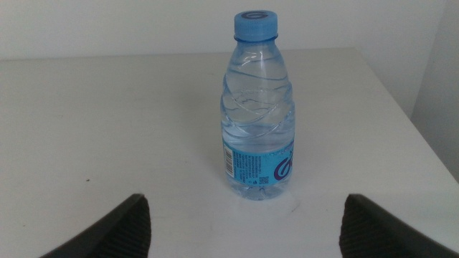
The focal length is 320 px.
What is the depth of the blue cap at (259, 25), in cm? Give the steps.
Real span ~ 3.0 cm
Endpoints: (234, 25), (277, 25)
Span in pixels = 277 - 234 = 43 px
Distance = focal length * real span / span in pixels = 320 * 3.0 / 43 = 22.3 cm
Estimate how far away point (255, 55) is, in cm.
23.4
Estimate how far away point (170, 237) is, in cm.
27.6
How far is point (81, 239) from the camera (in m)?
0.084
